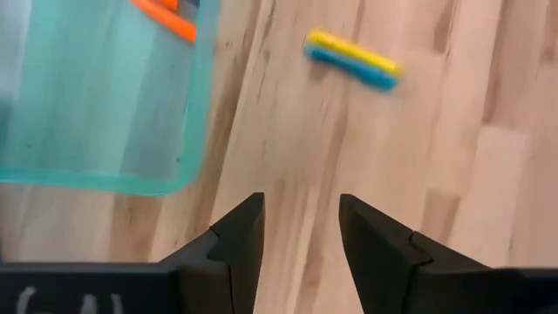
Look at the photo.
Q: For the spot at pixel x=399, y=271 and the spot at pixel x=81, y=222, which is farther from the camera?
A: spot at pixel x=81, y=222
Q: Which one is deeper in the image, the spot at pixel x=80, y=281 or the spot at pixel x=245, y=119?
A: spot at pixel x=245, y=119
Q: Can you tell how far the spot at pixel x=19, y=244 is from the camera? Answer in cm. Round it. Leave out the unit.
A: 24
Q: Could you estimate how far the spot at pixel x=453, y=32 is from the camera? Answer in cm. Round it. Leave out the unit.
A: 26
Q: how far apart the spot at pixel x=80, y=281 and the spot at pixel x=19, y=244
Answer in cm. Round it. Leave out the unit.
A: 29
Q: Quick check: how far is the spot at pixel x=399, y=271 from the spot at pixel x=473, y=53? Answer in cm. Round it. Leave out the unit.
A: 28
